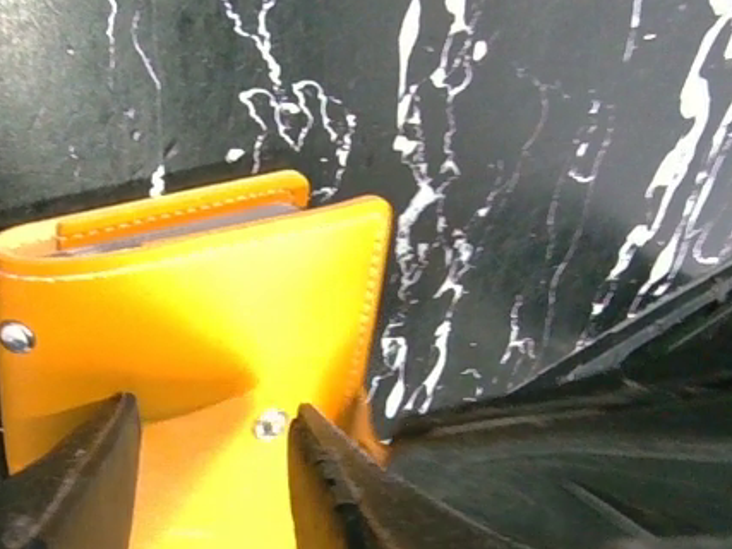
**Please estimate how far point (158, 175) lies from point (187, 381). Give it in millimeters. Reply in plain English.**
The vector from point (158, 175) to point (187, 381) has a length of 41 millimetres.

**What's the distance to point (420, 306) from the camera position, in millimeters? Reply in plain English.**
Point (420, 306) appears at a camera distance of 228 millimetres.

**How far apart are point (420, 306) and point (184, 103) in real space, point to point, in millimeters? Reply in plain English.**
Measured in 3D, the distance from point (420, 306) to point (184, 103) is 113 millimetres.

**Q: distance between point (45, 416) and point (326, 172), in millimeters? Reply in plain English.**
The estimated distance from point (326, 172) to point (45, 416) is 81 millimetres.

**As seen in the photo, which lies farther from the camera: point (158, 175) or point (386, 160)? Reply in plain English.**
Given point (158, 175) and point (386, 160), the farther one from the lens is point (386, 160).

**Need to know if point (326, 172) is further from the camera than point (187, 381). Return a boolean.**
True

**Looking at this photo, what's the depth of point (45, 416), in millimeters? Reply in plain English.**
The range from the camera to point (45, 416) is 129 millimetres.

